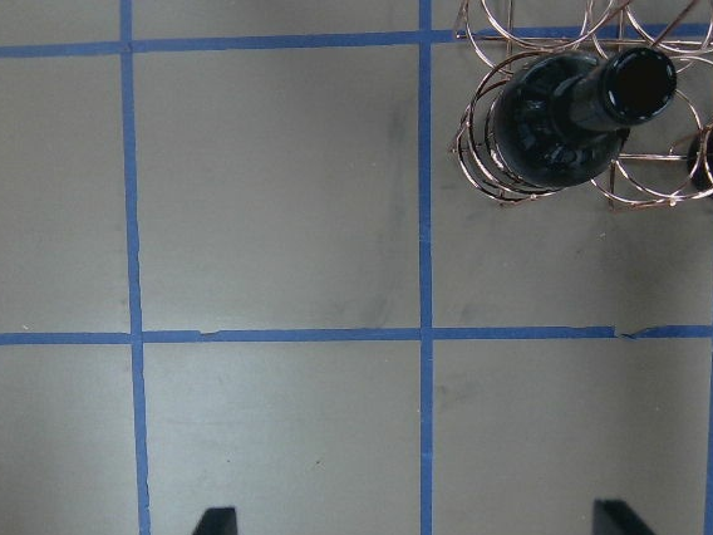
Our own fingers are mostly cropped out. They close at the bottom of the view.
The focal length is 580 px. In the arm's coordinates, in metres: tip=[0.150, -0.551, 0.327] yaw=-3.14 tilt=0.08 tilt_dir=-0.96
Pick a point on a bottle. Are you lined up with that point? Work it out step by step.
Bottle: at (564, 113)
Going straight down, the gripper lands at: (402, 362)
Error right in the picture ≈ 0.075 m
Error up in the picture ≈ 0.143 m
Picture right, in the arm's axes = (cos(yaw), sin(yaw)) = (cos(-3.14), sin(-3.14)) = (-1.000, -0.002)
Picture up, in the arm's axes = (-sin(yaw), cos(yaw)) = (0.002, -1.000)
Move = error right × picture right + error up × picture up = 0.075 × (-1.000, -0.002) + 0.143 × (0.002, -1.000) = (-0.075, -0.143) m
Target = tip + move = (0.150, -0.551) + (-0.075, -0.143) = (0.075, -0.694) m
Distance to move = √((-0.075)² + (-0.143)²) = 0.161 m
Lined up (within 0.02 m)? 0.161 ≥ 0.02, so no
